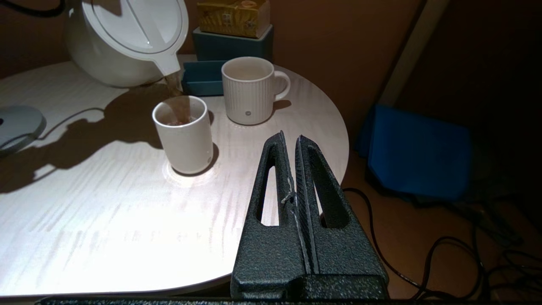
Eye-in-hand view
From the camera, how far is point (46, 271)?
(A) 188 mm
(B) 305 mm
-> B
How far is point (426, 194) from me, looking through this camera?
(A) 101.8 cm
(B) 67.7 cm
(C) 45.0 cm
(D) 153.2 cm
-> B
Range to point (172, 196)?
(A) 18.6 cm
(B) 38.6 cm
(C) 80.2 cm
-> B
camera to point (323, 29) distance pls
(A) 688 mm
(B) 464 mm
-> A
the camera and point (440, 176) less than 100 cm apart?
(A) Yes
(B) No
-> A
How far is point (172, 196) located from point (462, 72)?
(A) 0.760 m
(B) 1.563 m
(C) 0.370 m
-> A
